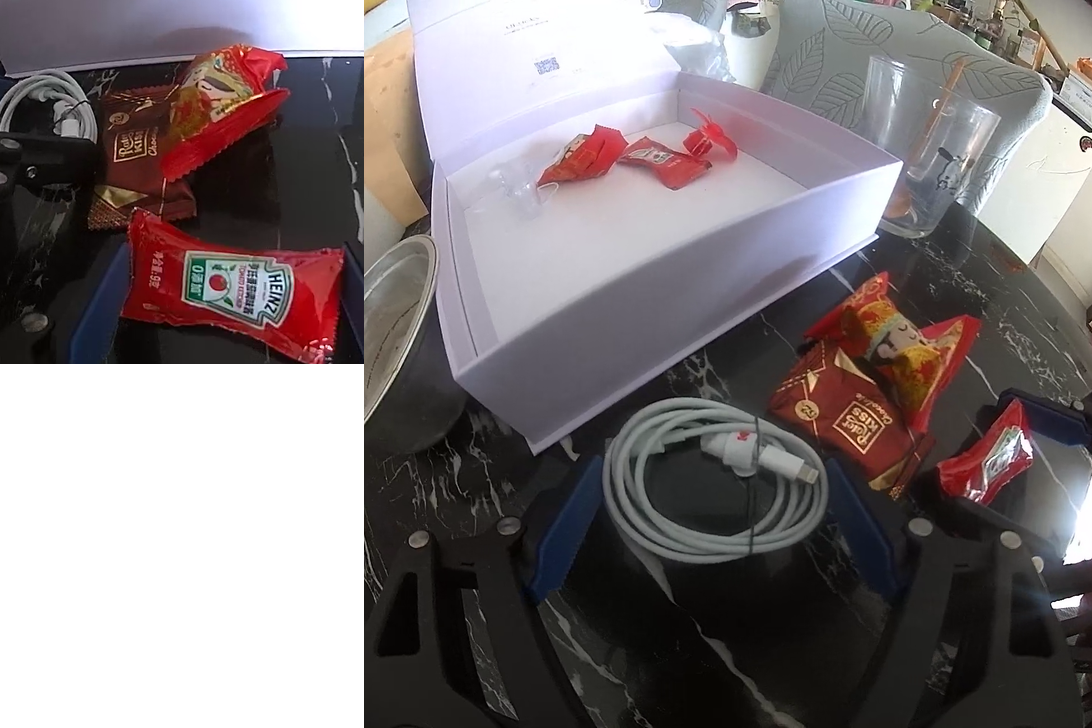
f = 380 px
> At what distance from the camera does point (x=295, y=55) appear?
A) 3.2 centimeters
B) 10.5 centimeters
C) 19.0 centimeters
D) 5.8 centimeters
C)
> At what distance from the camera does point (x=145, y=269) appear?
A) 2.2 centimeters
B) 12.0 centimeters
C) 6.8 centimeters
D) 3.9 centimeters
B)
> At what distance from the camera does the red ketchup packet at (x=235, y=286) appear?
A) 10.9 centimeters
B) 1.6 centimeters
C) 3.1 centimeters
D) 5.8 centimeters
A)
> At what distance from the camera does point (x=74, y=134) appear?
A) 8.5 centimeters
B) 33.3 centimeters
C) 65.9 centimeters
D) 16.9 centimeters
D)
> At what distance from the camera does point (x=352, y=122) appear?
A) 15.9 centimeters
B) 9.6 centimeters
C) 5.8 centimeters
A)
